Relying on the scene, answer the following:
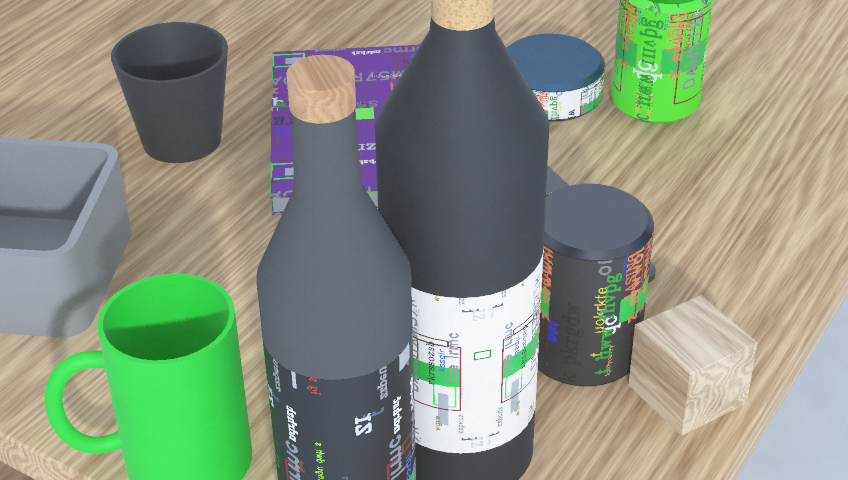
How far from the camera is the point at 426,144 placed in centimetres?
69.5

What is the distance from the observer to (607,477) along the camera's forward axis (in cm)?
85.1

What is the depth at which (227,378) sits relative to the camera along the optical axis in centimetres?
80.1

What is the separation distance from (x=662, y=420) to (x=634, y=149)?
11.42 inches

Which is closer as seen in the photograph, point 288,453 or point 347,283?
point 347,283

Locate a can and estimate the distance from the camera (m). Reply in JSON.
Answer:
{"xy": [561, 73], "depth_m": 1.135}

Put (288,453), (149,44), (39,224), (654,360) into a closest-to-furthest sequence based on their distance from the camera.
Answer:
(288,453)
(654,360)
(39,224)
(149,44)

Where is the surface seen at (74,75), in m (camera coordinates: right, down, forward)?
(-0.292, -0.137, 1.207)

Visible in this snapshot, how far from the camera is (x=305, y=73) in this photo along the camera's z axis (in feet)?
2.094

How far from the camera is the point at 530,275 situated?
0.756m

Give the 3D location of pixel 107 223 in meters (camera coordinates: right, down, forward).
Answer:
(-0.215, -0.011, 0.982)

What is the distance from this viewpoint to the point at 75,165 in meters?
1.015

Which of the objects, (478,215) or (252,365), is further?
(252,365)

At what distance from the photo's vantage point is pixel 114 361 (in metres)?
0.780

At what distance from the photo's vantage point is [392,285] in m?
0.691

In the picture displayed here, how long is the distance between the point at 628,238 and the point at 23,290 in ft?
1.271

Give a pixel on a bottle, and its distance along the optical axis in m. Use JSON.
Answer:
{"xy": [468, 241], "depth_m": 0.719}

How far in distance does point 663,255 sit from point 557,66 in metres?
0.207

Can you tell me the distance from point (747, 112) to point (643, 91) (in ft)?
0.310
